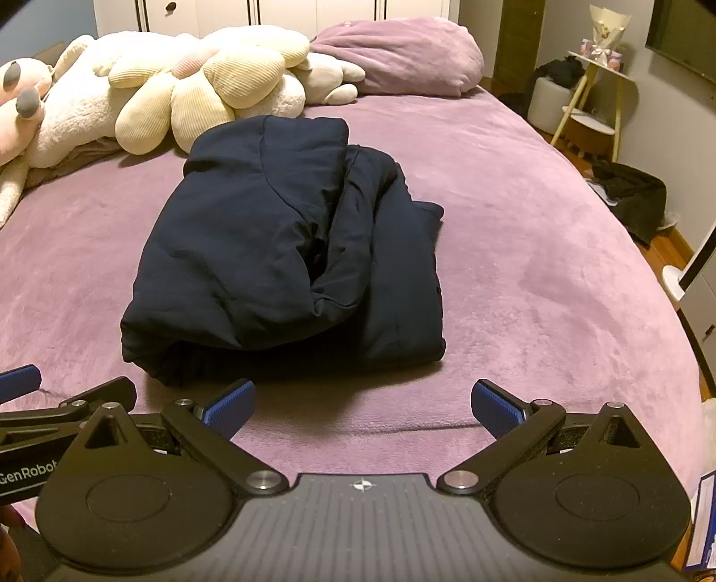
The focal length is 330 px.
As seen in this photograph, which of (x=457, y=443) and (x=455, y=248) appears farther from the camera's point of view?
(x=455, y=248)

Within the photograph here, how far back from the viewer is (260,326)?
21.4 cm

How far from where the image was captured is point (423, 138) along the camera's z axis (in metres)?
0.596

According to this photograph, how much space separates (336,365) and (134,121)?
741 mm

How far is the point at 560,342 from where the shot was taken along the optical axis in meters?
0.293

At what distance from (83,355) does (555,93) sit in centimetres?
260.5

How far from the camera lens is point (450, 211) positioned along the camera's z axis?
0.430 m

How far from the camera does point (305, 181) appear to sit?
11.05 inches

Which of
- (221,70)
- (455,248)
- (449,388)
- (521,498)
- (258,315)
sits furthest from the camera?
(221,70)

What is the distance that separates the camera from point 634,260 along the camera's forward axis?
38.1 centimetres

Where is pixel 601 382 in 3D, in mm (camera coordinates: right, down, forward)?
(233, 72, 261)

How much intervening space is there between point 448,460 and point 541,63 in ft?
10.912

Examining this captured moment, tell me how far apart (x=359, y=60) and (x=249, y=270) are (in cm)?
83.1

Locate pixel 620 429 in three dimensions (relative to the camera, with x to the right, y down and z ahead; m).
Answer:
(0.073, 0.034, 0.070)

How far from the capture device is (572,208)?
1.482 ft

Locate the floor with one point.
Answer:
(654, 254)

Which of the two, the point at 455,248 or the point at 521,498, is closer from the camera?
the point at 521,498

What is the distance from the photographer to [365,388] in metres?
0.267

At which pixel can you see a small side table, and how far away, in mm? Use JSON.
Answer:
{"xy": [590, 120], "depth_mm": 1507}
